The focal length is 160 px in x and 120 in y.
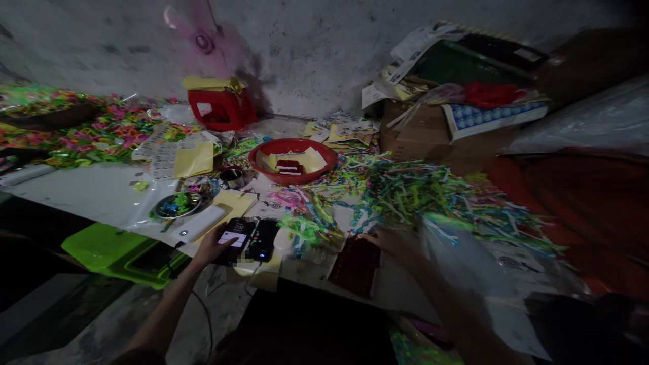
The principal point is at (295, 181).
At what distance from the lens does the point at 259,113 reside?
1.268m

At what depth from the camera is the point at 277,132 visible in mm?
1012

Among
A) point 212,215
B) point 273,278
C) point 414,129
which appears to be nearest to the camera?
point 273,278

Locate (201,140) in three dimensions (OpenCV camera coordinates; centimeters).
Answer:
(-50.8, -29.5, 85.1)

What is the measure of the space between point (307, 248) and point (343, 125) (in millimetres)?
763

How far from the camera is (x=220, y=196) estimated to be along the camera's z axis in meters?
0.595

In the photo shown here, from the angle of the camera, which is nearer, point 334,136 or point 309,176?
point 309,176

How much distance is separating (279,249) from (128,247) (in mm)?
621

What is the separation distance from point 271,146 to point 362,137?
42.9 centimetres

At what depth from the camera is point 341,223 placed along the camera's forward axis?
515mm

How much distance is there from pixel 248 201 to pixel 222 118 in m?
0.992

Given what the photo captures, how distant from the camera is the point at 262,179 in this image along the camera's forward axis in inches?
26.69

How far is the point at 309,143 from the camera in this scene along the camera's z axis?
0.675 m

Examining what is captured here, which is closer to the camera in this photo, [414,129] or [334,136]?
[414,129]

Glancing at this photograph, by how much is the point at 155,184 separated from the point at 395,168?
984 mm

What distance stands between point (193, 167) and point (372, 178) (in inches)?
30.08

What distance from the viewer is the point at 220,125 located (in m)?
0.934

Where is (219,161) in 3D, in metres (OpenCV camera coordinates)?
(-0.371, -0.130, 0.768)

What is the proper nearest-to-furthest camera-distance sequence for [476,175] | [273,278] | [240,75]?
1. [273,278]
2. [476,175]
3. [240,75]

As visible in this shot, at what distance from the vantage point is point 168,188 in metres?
0.629

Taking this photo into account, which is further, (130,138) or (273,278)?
(130,138)

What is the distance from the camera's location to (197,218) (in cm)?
49.0

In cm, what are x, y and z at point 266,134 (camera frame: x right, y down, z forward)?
(-18.1, -39.2, 98.2)
